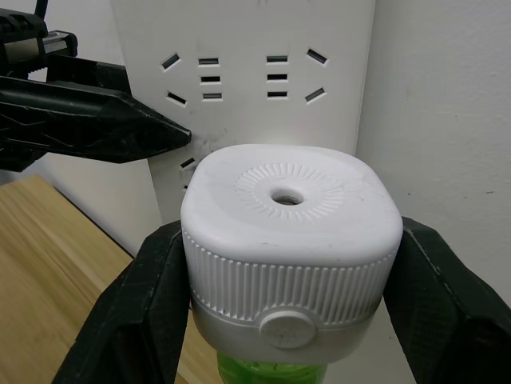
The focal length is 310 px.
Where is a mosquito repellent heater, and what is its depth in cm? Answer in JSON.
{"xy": [291, 241], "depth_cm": 6.6}
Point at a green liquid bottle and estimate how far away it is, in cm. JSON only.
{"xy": [263, 371], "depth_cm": 9.6}
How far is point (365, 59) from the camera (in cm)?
10.8
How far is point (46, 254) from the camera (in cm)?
39.0
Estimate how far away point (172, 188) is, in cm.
14.1
